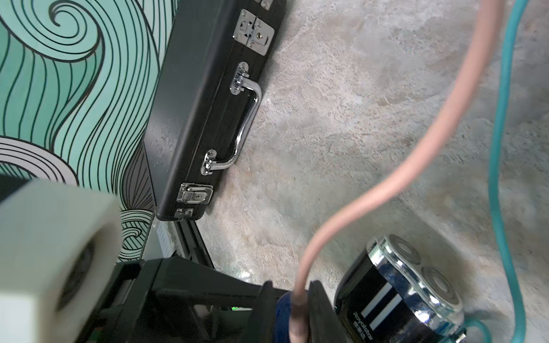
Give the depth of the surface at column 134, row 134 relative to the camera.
About 44.7 cm from the camera.
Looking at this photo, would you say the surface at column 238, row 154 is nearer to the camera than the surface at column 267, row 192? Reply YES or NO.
NO
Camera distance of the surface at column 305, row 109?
23.4 cm, roughly.
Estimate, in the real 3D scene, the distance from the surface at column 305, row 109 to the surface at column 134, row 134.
Straight line: 35.7 cm.
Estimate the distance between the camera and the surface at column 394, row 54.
Approximately 16.9 cm.
